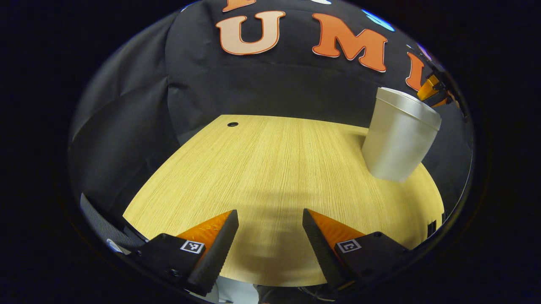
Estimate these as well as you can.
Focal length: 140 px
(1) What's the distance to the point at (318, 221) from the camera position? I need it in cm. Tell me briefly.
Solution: The depth is 11.4 cm.
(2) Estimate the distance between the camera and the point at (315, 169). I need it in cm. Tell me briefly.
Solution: About 33.6 cm.
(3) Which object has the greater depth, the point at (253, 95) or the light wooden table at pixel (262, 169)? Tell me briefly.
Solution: The point at (253, 95) is more distant.
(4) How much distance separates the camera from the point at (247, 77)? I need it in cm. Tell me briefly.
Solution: 51.0 cm from the camera.
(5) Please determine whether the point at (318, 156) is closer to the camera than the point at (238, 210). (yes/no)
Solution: No.
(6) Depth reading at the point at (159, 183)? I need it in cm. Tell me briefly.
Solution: That's 26.4 cm.
